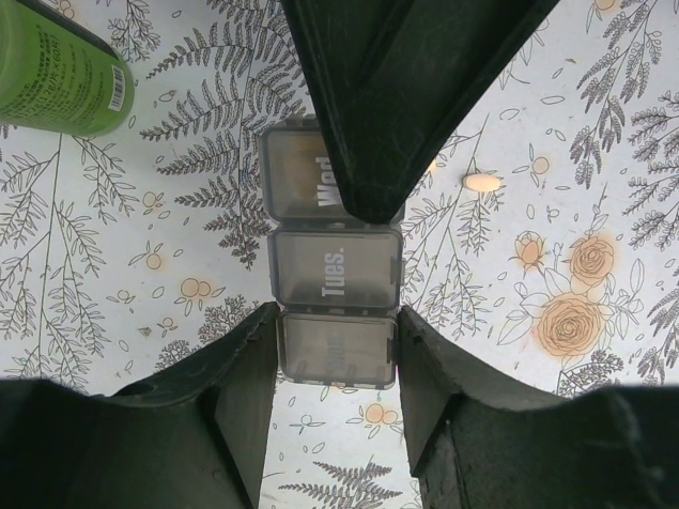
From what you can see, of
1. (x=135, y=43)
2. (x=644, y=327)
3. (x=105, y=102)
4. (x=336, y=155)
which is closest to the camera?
(x=336, y=155)

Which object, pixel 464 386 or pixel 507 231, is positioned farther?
pixel 507 231

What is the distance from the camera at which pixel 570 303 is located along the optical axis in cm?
24.6

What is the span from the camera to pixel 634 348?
9.98 inches

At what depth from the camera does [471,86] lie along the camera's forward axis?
8.9cm

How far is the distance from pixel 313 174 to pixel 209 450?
0.236 feet

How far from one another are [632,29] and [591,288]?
0.142 m

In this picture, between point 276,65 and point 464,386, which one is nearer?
point 464,386

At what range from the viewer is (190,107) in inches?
8.51

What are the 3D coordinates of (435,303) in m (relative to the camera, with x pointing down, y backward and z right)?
(0.028, -0.242, 0.056)

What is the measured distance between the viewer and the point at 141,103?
215mm

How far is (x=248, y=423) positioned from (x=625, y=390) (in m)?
0.082

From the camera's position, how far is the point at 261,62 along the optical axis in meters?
0.214

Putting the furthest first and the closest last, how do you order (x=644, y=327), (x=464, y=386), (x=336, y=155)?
1. (x=644, y=327)
2. (x=336, y=155)
3. (x=464, y=386)

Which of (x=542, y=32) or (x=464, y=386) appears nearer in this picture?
(x=464, y=386)

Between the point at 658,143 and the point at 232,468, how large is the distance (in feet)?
0.886

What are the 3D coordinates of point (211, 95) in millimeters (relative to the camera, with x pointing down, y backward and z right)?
(-82, -216, -66)

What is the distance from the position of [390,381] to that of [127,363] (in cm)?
17.6

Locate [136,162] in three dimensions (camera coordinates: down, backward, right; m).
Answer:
(-0.049, -0.220, -0.107)

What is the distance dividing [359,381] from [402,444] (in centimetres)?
14.7

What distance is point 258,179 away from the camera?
0.736 feet

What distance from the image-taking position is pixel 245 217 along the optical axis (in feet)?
0.748

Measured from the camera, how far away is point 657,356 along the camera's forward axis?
10.06 inches
